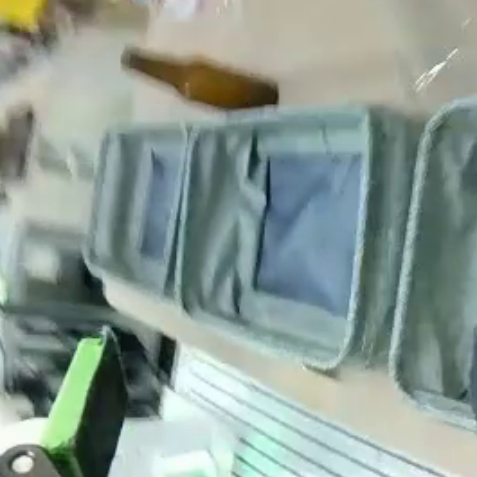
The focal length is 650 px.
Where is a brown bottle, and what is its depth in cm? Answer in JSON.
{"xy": [197, 80], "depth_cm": 73.5}
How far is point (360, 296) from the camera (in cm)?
50.5
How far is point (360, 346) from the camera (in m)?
0.506
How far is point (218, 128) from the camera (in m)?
0.709
